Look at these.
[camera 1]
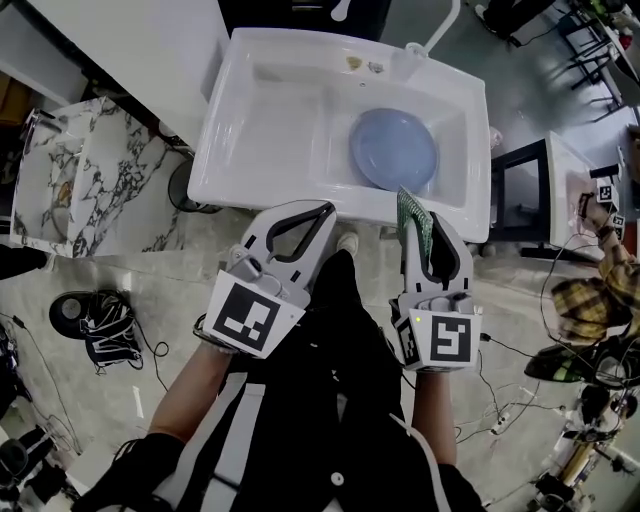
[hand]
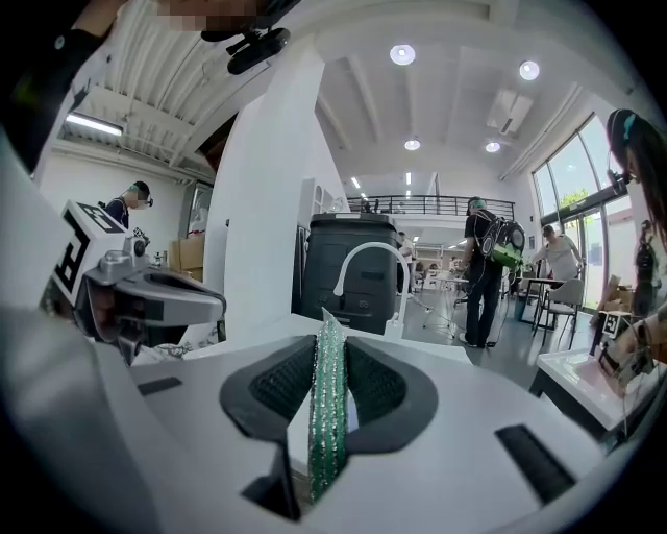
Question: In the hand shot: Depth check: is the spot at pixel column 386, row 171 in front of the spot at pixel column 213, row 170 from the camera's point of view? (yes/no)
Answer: no

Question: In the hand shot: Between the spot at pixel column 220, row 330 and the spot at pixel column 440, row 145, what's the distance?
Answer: 699.7 centimeters

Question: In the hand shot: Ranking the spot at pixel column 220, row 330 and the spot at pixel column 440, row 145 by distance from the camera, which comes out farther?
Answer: the spot at pixel column 440, row 145

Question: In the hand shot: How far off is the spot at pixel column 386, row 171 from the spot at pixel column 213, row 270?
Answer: 614.8 centimeters

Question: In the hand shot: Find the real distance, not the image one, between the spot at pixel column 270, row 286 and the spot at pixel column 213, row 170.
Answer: 302.4 centimeters

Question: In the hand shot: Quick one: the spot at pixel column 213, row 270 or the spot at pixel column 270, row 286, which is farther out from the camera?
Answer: the spot at pixel column 213, row 270

